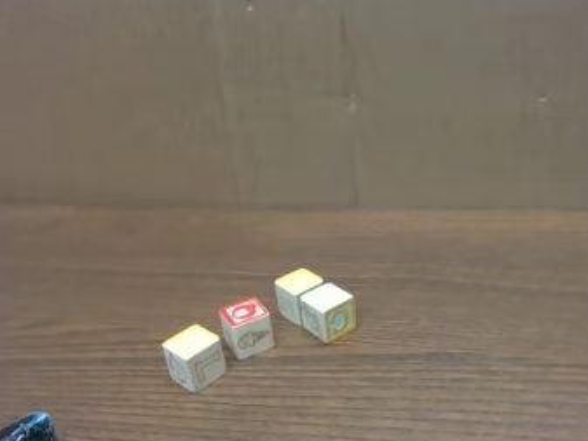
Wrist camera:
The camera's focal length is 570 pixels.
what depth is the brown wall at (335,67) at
59.5 cm
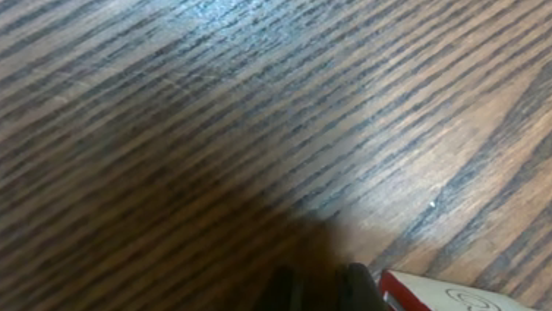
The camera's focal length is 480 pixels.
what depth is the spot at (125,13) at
8.9 cm
